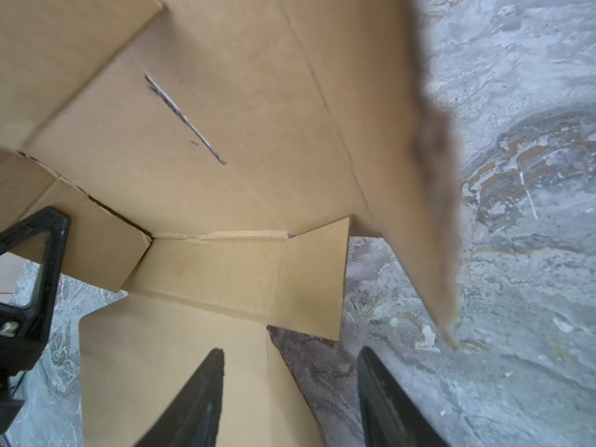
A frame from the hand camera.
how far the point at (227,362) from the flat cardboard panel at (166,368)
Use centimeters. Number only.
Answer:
5.5
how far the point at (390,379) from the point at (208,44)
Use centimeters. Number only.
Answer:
10.1
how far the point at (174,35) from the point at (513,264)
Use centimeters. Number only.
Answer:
18.0
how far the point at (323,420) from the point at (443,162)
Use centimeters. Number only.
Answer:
17.4
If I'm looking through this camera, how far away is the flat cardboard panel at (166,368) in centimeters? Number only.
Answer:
16.7
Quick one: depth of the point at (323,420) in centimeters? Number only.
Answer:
16.0
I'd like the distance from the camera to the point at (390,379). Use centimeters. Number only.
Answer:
7.7
